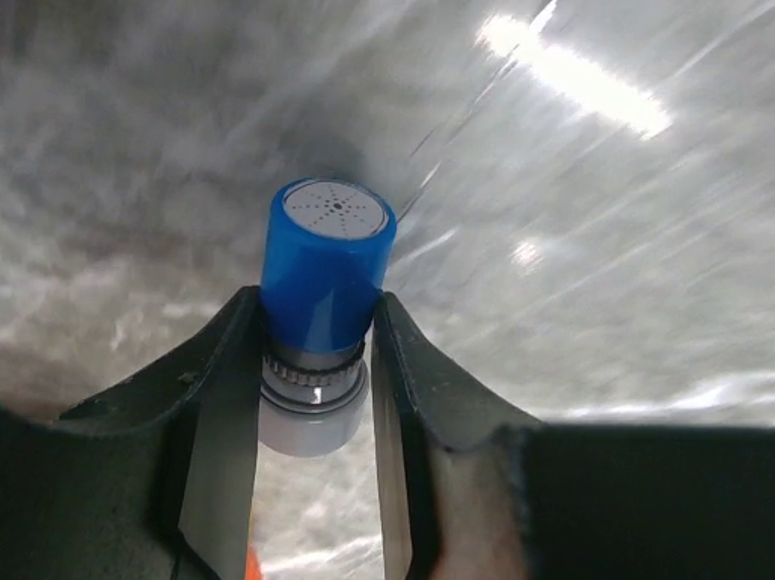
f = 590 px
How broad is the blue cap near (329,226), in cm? About 2.6cm.
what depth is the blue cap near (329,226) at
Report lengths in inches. About 4.8in.
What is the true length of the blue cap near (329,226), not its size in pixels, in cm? About 3.9cm.
